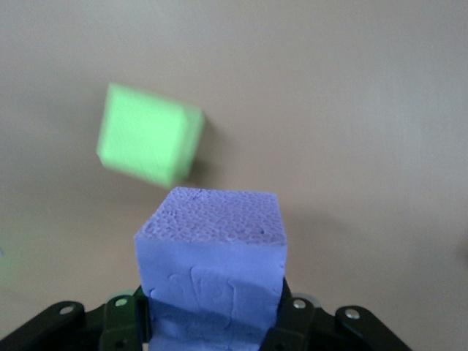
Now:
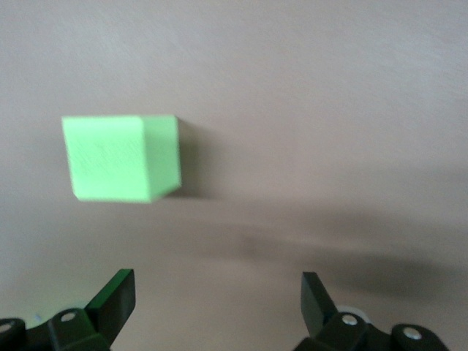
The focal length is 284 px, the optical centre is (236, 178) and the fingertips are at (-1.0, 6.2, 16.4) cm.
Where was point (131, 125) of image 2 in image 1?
[175, 115]
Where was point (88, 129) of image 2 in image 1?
[134, 106]
